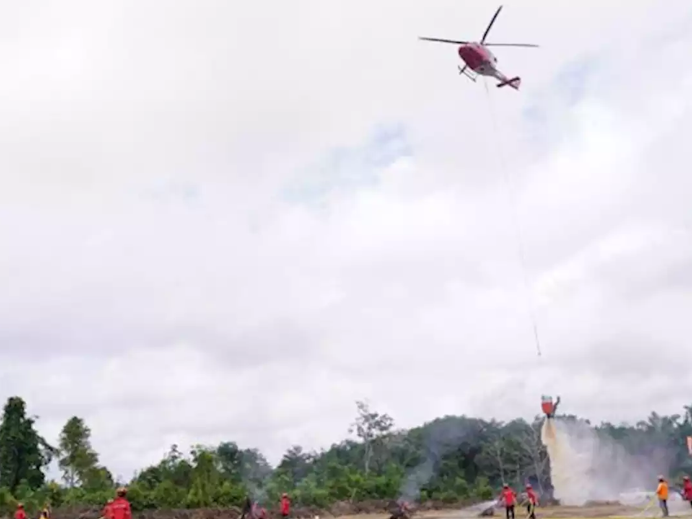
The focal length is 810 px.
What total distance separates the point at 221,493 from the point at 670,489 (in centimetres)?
3485

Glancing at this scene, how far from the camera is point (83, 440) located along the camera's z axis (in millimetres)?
70676

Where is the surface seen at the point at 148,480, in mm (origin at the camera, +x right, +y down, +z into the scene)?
(-16332, 18221, 66959)

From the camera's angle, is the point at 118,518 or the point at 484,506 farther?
the point at 484,506

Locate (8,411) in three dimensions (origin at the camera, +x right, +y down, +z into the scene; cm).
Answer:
(-2842, 1280, 6821)

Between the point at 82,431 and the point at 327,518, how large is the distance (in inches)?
963

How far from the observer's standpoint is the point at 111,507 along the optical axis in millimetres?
25068

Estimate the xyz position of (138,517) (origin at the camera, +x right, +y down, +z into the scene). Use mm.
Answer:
(-14836, 18416, 57967)

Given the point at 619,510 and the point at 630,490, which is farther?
the point at 630,490

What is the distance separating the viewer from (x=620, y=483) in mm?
70086

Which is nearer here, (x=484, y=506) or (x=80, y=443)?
(x=484, y=506)

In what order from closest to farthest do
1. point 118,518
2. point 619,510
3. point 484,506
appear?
point 118,518 → point 619,510 → point 484,506

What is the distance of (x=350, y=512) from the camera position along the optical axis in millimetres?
65183

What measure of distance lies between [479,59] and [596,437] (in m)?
55.1

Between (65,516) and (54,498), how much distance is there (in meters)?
3.49

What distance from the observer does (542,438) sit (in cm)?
5748

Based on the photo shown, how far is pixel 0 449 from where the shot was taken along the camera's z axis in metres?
68.4

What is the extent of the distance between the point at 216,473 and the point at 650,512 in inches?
1433

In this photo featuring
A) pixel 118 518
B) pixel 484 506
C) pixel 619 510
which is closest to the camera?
pixel 118 518

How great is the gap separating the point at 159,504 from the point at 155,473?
340 inches

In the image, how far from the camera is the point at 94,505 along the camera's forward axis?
188ft

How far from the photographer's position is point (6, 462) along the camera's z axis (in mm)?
68197

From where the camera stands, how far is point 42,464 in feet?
230
